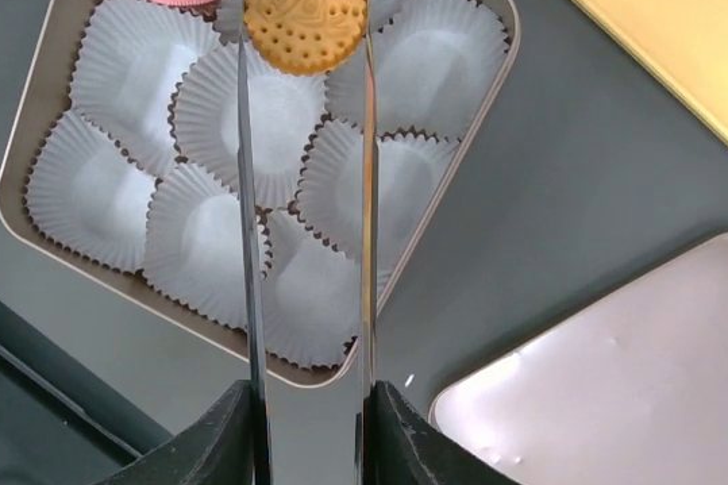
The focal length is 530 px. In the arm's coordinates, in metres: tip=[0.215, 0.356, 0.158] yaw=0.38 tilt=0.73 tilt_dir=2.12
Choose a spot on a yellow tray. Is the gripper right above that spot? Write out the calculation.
Yellow tray: pixel (697, 38)
Going straight down, the gripper lands at: (353, 322)
Error right in the picture ≈ 0.151 m
Error up in the picture ≈ 0.133 m
Picture right, in the arm's axes = (cos(yaw), sin(yaw)) = (cos(0.38), sin(0.38)) = (0.929, 0.371)
Picture up, in the arm's axes = (-sin(yaw), cos(yaw)) = (-0.371, 0.929)
Move = error right · picture right + error up · picture up = 0.151 · (0.929, 0.371) + 0.133 · (-0.371, 0.929) = (0.091, 0.180) m
Goal = tip + move = (0.215, 0.356) + (0.091, 0.180) = (0.306, 0.536) m
Distance to move = √(0.091² + 0.180²) = 0.202 m
Lined up (within 0.02 m)? 0.202 ≥ 0.02, so no
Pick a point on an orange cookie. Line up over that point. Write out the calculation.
Orange cookie: pixel (304, 31)
Going straight down, the gripper lands at: (353, 322)
Error right in the picture ≈ -0.016 m
Error up in the picture ≈ 0.118 m
Picture right, in the arm's axes = (cos(yaw), sin(yaw)) = (cos(0.38), sin(0.38)) = (0.929, 0.371)
Picture up, in the arm's axes = (-sin(yaw), cos(yaw)) = (-0.371, 0.929)
Move = error right · picture right + error up · picture up = -0.016 · (0.929, 0.371) + 0.118 · (-0.371, 0.929) = (-0.059, 0.104) m
Goal = tip + move = (0.215, 0.356) + (-0.059, 0.104) = (0.156, 0.460) m
Distance to move = √((-0.059)² + 0.104²) = 0.120 m
Lined up to begin with (within 0.02 m)? 0.120 ≥ 0.02, so no
